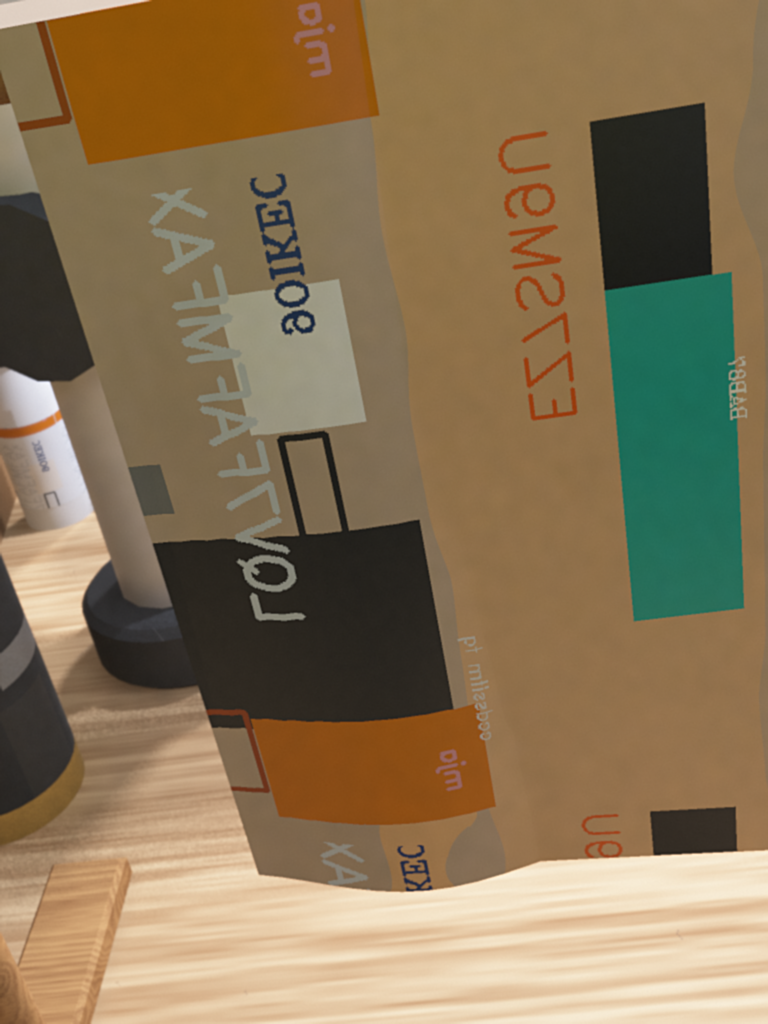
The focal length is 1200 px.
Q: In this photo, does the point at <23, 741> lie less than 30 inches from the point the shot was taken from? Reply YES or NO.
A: YES
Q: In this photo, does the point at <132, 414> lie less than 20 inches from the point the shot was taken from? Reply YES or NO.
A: YES
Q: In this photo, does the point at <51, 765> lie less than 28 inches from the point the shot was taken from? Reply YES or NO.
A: YES
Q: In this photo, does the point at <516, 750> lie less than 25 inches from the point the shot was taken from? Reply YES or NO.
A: YES
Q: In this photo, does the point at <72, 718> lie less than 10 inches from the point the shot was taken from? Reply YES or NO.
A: NO
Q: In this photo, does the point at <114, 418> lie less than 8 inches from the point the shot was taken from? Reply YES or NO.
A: NO
